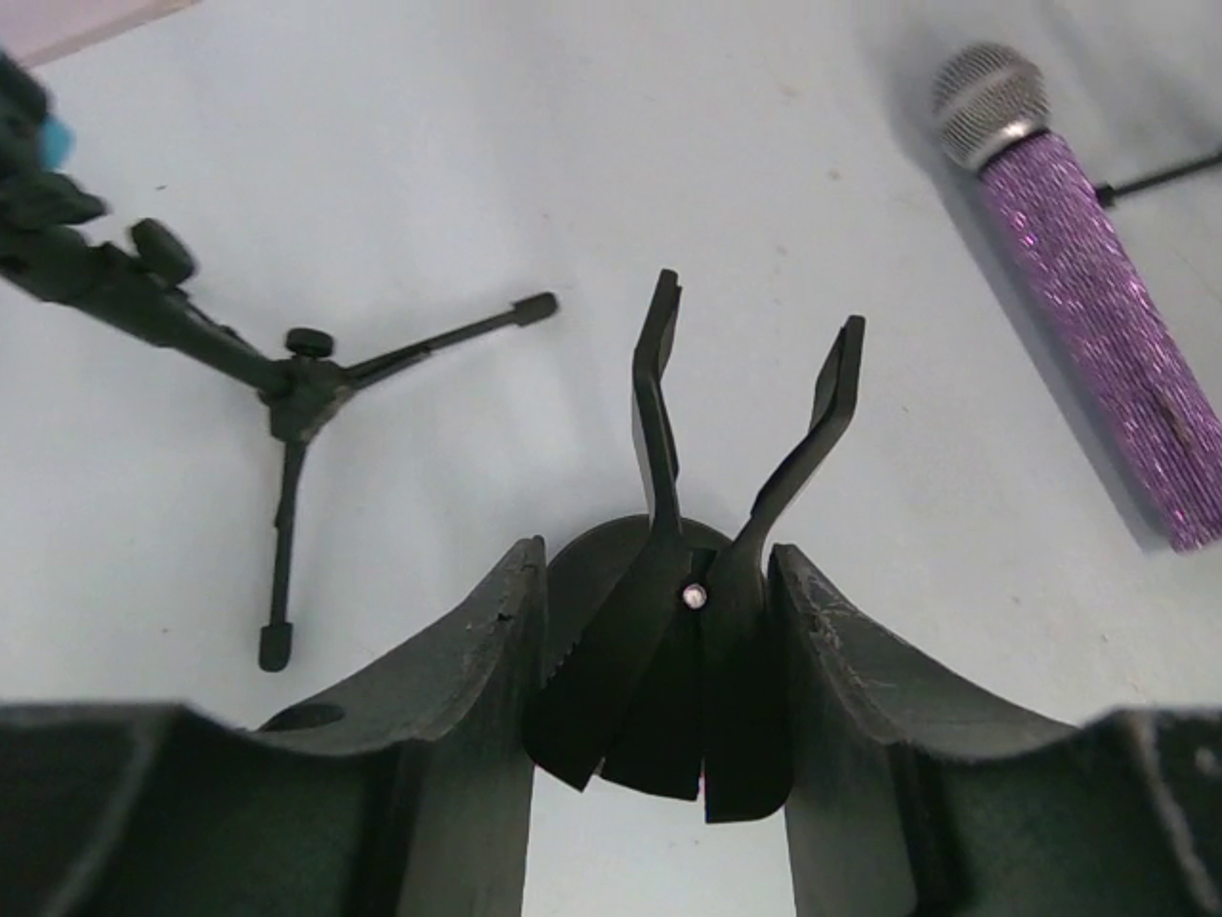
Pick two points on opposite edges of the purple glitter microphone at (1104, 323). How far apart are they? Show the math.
True span ≈ 23.4 cm
Opposite edges: (962, 52), (1217, 539)
Apparent span = sqrt((1217 - 962)^2 + (539 - 52)^2) = 550 px
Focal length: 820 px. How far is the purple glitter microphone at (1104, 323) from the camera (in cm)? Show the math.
Distance = focal length * true span / apparent span = 820 * 23.4 / 550 = 34.9 cm
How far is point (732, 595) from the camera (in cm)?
12.4
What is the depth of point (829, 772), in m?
0.097
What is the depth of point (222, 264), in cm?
42.8
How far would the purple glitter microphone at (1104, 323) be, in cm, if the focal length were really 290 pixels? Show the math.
Distance = focal length * true span / apparent span = 290 * 23.4 / 550 = 12.3 cm
